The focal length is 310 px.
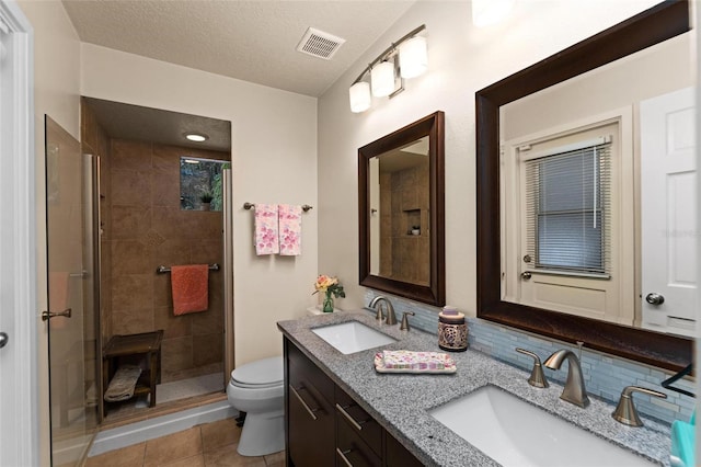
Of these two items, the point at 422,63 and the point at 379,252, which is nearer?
the point at 422,63

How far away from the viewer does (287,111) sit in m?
2.47

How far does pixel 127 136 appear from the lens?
2557 millimetres

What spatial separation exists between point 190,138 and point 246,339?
173 centimetres

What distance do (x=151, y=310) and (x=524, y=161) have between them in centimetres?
303

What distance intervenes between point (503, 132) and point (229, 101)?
193 cm

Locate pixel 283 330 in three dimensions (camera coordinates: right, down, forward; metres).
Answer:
(-0.34, 0.49, 1.56)

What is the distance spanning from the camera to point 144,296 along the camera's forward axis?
2.71m

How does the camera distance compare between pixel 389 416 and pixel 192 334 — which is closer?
pixel 389 416

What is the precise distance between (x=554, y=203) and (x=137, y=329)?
124 inches

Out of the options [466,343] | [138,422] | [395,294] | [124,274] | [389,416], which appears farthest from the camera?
[124,274]

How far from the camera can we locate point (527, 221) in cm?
107

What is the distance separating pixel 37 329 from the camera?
3.92 ft

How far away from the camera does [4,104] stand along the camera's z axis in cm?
107

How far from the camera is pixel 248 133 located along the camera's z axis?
2.31 m

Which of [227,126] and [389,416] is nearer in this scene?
[389,416]

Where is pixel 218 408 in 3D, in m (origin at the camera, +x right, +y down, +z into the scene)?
(-0.95, 1.26, 2.23)

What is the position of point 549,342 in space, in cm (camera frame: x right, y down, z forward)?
(63, 35, 99)

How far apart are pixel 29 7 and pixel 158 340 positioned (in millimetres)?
2244

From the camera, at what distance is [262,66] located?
83.1 inches

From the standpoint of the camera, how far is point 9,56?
1.08m

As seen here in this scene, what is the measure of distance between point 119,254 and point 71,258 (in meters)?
1.19

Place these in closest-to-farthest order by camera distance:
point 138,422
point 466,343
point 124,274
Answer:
point 466,343 → point 138,422 → point 124,274
